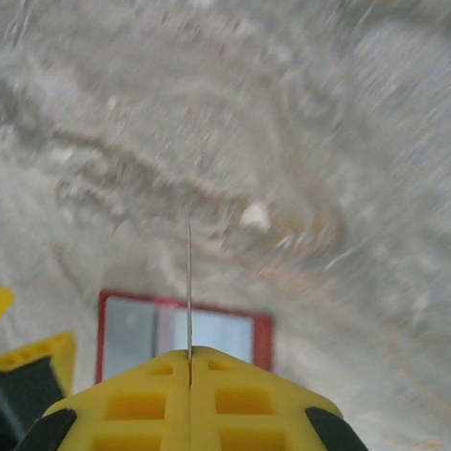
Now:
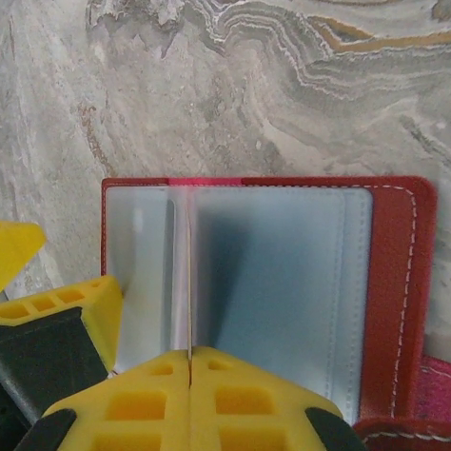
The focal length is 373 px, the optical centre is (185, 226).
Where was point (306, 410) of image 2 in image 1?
on the gripper
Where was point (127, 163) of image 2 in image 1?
[95, 284]
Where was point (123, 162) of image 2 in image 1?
[91, 283]
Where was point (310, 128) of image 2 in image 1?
[186, 279]
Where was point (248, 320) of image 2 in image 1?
hidden
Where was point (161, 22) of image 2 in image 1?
[111, 213]
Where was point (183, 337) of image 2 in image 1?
hidden
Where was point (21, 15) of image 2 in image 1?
out of view
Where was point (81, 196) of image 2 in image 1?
[53, 300]
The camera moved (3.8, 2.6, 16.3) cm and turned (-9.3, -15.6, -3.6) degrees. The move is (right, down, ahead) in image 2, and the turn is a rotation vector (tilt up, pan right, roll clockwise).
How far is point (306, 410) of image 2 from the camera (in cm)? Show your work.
Match in image 1: it moves with the camera, so can't triangulate
Depth ≈ 6.2 cm
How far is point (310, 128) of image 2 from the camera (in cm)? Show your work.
Match in image 1: (186, 279)
Lens distortion: small
With the camera's turn undone = (186, 279) rotated by (9.3, 15.6, 3.6) degrees = (288, 222)
Disparity in y = 222 - 128 = 94 px
Pixels from centre = 222 - 226 = -4 px
Depth = (focal length × move down - pixels from centre × move ahead) / disparity = (373 × 2.6 - (-4) × 16.3) / 94 = (969.8 - (-65.2)) / 94 = 1035 / 94 = 11.0 cm
